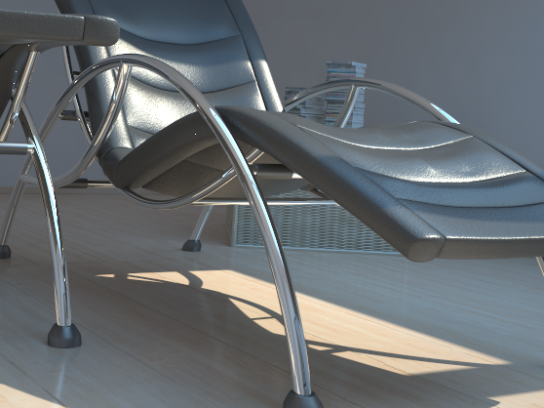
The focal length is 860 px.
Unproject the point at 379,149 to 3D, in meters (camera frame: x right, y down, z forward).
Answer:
(0.23, -0.12, 1.88)

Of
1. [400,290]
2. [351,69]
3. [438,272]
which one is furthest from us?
[351,69]

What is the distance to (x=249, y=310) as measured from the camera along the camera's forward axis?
7.85ft

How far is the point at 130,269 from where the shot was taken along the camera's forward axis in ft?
9.48

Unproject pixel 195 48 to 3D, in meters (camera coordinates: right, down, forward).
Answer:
(-0.25, -0.51, 2.81)

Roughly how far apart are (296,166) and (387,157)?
0.25 meters

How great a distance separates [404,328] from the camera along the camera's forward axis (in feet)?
7.59

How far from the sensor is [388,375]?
1.87 meters

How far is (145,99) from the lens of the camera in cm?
254

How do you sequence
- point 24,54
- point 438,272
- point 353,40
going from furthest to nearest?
1. point 353,40
2. point 438,272
3. point 24,54

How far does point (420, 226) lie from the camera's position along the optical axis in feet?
4.84

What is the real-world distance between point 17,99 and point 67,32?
57 centimetres

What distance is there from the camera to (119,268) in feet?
9.49

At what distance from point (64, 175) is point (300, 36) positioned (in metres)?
3.00

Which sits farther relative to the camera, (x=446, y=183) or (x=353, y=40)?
(x=353, y=40)

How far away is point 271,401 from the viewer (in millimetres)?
1639

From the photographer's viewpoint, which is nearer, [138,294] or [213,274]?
[138,294]

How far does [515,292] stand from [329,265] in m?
0.67

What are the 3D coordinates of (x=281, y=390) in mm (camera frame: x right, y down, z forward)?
(17, 362, 1707)

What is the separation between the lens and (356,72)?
3.69 m

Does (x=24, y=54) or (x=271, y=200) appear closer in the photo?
(x=24, y=54)

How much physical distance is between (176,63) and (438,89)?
6.36ft

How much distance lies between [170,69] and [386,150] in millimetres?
523
